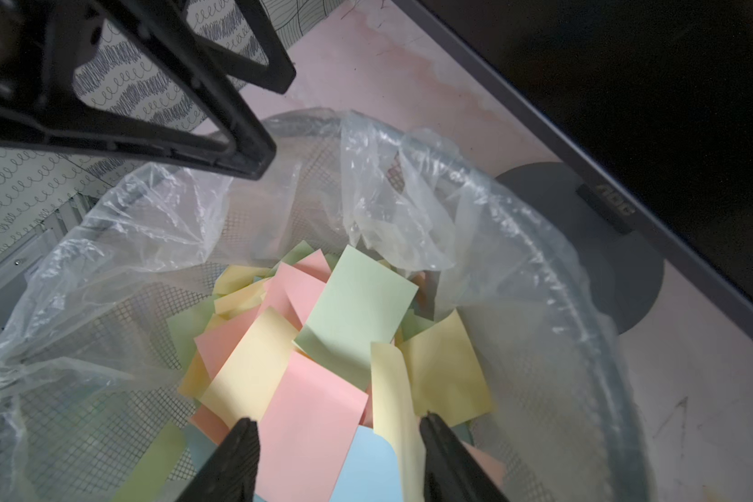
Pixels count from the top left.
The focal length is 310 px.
Input: How far should you strafe to line up with the bin @ (128, 321)? Round it.
Output: left by 11 centimetres
Input: What's the distance from the claw tips to the pale yellow note @ (394, 405)? Round it.
Output: 8 centimetres
Input: Would the gripper still be short of the bin @ (128, 321) after advancing 15 centimetres in the direction it points? Write 1 for yes and 0 for no.
Output: 0
